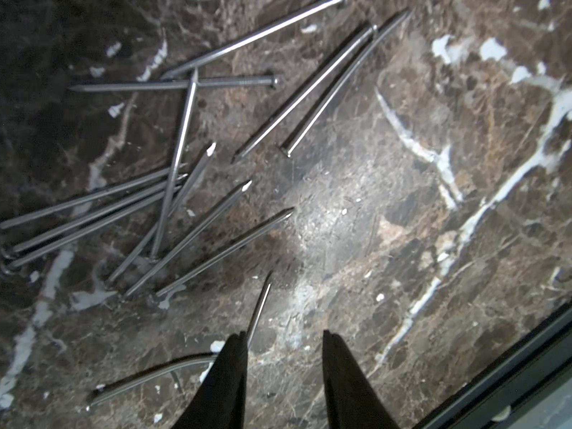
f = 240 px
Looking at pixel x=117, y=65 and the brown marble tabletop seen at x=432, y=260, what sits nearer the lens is pixel x=117, y=65.
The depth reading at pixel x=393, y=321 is 0.139 m.
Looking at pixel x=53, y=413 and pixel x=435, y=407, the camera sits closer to pixel x=53, y=413.
